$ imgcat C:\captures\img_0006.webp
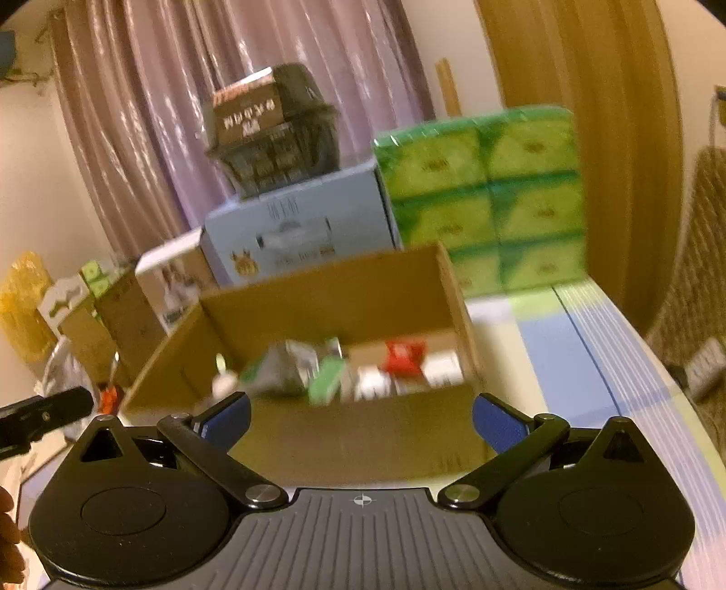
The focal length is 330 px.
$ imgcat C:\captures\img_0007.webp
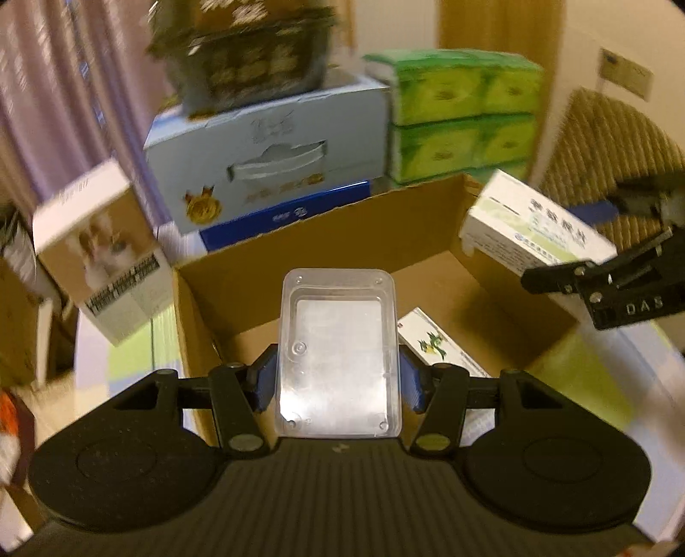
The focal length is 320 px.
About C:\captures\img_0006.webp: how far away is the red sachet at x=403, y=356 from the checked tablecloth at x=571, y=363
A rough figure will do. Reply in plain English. Around 0.20 metres, point to point.
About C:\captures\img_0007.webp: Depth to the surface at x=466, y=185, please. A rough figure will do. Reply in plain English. 0.34 metres or so.
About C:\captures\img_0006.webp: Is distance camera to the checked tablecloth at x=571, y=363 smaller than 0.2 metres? No.
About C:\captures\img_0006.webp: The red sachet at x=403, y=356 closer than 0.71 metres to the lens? Yes.
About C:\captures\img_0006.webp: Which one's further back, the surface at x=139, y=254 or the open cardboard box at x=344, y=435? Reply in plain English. The surface at x=139, y=254, I'd say.
